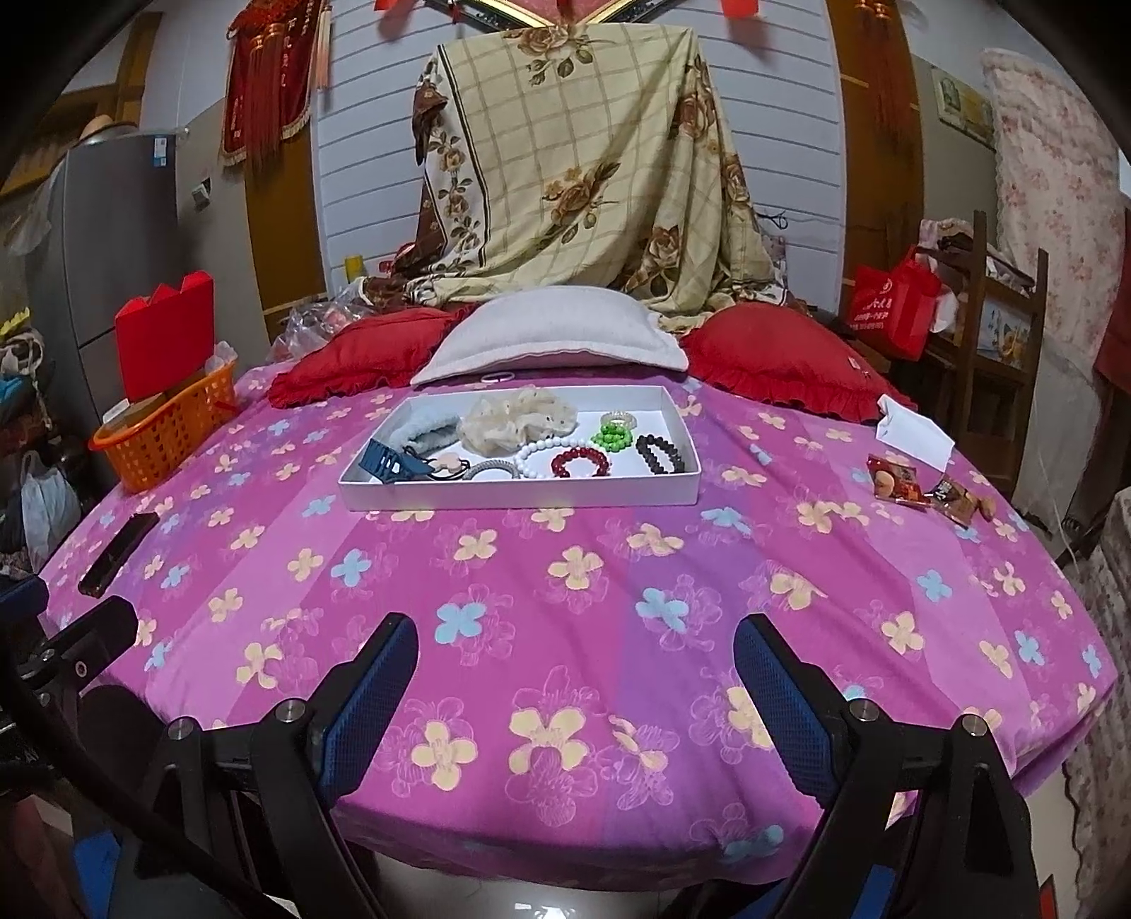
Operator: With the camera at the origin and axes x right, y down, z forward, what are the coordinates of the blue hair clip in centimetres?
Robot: (-16.3, -3.7, 36.6)
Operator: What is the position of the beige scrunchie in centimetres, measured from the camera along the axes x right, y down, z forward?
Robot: (-5.2, -8.5, 45.4)
